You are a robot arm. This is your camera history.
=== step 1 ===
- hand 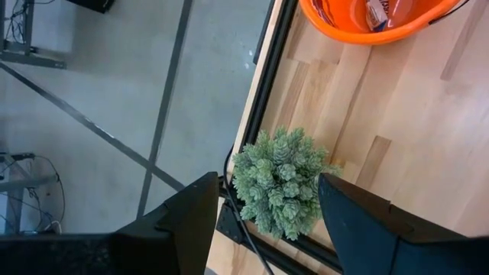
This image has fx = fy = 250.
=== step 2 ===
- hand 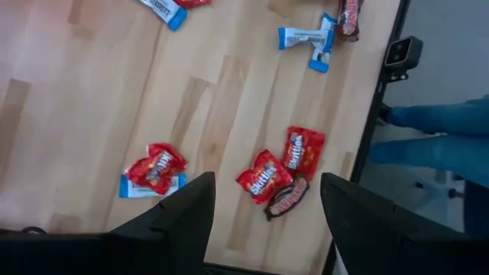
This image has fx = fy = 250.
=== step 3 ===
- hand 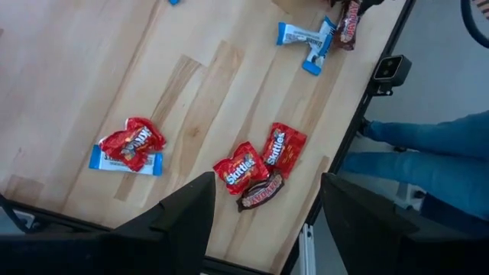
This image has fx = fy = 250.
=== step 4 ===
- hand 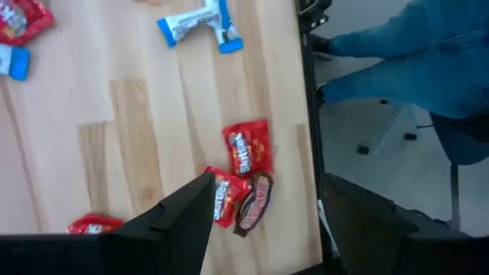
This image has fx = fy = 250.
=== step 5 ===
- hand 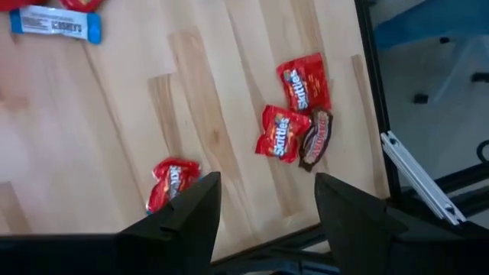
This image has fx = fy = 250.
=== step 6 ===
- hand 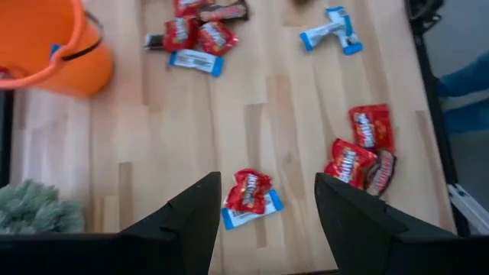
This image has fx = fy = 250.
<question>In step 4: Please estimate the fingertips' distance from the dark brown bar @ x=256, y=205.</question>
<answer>It measures 24.1 centimeters.</answer>
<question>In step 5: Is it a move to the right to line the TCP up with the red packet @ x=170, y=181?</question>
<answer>No</answer>
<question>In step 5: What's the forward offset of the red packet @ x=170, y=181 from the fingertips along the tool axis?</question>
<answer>18.5 centimeters.</answer>
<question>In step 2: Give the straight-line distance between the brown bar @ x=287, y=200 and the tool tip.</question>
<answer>29.9 centimeters from the fingertips.</answer>
